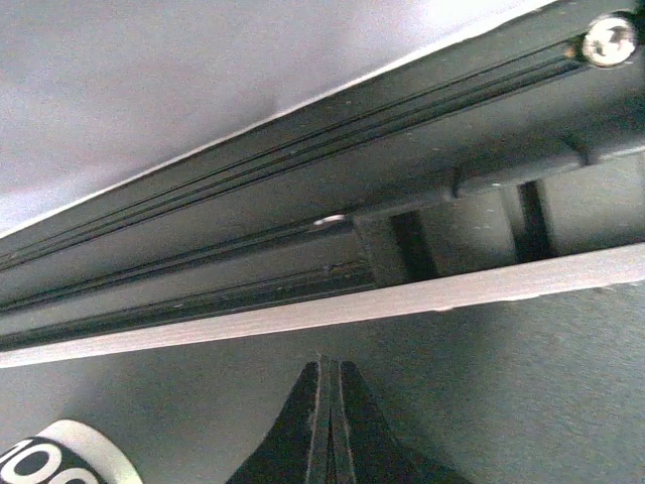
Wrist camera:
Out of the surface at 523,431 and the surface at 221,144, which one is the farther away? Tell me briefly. My answer is the surface at 221,144.
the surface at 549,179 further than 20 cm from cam No
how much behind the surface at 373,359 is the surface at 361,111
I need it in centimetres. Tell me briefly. The surface at 361,111 sits 2.2 cm further back.
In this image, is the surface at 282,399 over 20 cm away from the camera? No
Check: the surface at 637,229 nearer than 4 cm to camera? No
